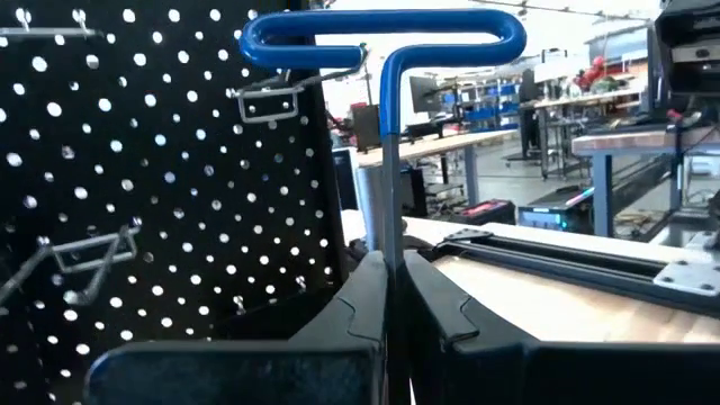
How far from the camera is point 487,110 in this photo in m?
5.18

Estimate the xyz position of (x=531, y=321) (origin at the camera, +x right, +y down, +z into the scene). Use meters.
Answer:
(0.182, 0.124, 0.389)

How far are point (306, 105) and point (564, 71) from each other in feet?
17.51

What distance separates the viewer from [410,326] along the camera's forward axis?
8.3cm

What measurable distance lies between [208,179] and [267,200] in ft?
0.15

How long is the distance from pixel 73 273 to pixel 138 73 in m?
0.14

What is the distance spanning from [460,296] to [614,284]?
43.3 centimetres

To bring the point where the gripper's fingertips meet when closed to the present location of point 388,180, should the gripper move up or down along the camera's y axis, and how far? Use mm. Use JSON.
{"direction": "up", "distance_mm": 25}

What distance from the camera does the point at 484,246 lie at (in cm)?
57.0

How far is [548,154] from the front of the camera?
496.3 centimetres

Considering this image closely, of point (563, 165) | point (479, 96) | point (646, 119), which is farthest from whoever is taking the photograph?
point (479, 96)

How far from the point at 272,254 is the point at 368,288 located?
22.5cm

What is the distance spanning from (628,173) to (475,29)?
91.41 inches

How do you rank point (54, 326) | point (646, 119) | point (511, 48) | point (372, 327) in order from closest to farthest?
point (372, 327) < point (511, 48) < point (54, 326) < point (646, 119)

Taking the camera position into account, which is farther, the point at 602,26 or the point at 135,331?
the point at 602,26

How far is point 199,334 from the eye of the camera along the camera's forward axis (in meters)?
0.27

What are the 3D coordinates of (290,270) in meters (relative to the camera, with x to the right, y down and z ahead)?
(-0.059, 0.053, 0.298)

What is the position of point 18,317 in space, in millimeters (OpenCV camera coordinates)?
(-213, 69, 223)

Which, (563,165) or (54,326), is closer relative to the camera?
(54,326)

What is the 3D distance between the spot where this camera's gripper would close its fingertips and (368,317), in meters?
0.04

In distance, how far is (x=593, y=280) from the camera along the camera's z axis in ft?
1.42

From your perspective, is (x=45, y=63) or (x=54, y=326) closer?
(x=45, y=63)

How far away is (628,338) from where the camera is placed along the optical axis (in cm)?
33.7

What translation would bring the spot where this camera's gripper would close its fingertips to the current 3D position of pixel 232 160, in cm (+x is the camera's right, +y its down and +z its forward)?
(-10.6, -5.2, 15.8)

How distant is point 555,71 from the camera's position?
467.6 centimetres

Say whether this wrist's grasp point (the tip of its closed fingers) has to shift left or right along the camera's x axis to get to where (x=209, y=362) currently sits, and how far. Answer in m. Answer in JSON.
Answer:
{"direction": "left", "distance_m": 0.025}

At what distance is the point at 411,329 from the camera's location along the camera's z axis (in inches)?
3.23
